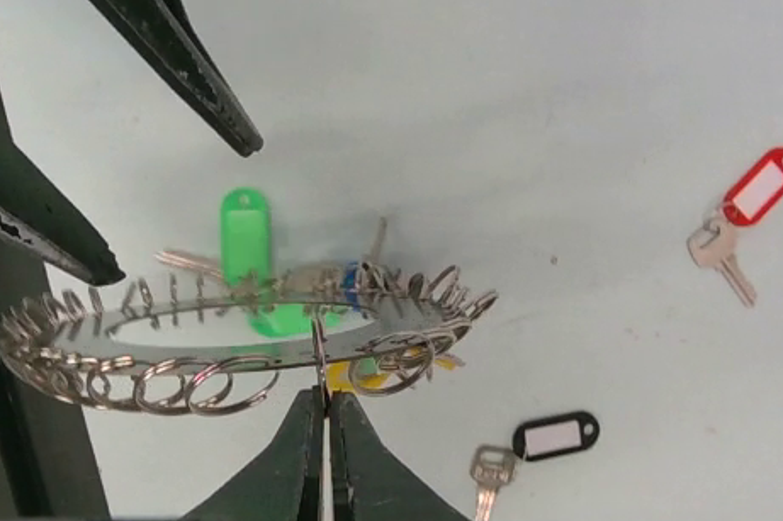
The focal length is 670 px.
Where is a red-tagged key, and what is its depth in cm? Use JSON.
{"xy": [741, 212], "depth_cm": 34.3}
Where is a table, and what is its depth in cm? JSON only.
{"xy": [547, 84], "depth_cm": 32.7}
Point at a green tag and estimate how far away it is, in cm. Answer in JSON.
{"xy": [245, 235], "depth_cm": 31.9}
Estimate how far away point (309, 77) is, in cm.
31.6
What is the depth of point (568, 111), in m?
0.330
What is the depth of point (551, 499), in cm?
36.0
